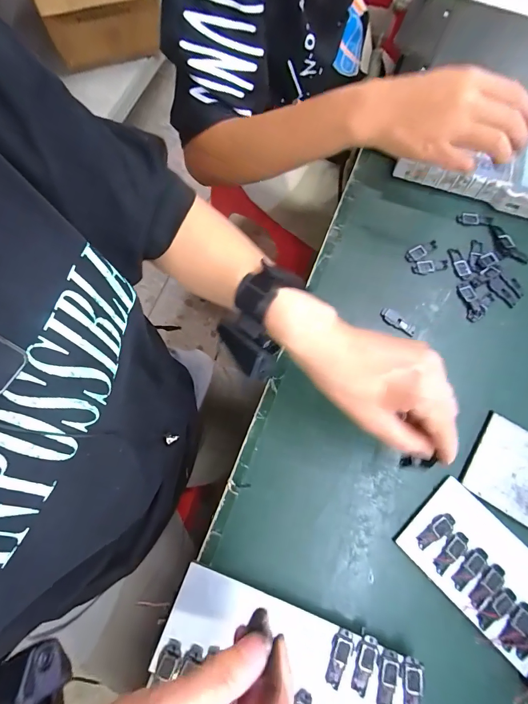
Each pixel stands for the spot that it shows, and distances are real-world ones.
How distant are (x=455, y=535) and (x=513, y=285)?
0.269 metres

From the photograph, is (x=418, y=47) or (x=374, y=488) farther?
(x=418, y=47)

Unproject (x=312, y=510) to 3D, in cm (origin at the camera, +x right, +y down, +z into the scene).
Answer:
(4.4, 14.5, 32.0)

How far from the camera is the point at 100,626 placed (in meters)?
0.392

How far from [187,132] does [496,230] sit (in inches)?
16.21

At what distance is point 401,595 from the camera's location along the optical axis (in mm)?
302

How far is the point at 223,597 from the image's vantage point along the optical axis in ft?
0.956

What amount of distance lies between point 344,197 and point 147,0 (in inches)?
38.97

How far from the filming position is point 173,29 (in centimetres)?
38.2

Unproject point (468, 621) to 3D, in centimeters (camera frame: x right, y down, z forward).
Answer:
(17.2, 22.6, 29.2)

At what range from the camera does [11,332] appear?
17.6 centimetres

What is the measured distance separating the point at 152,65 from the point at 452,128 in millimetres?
1174

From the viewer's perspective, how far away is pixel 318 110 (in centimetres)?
35.6

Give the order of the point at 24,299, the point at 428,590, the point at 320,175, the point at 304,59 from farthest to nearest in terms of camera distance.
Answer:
1. the point at 320,175
2. the point at 304,59
3. the point at 428,590
4. the point at 24,299

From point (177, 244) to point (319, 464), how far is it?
24.3cm

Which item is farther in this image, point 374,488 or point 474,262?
point 474,262

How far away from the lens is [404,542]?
12.26 inches

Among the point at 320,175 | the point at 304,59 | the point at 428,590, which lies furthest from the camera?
the point at 320,175

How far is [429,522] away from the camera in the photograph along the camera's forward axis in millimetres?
314

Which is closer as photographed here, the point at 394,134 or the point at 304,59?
the point at 394,134

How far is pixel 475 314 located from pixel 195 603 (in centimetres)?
38.8

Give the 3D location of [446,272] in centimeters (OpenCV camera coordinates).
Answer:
(20.5, -9.0, 39.1)

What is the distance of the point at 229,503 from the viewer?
0.324 meters
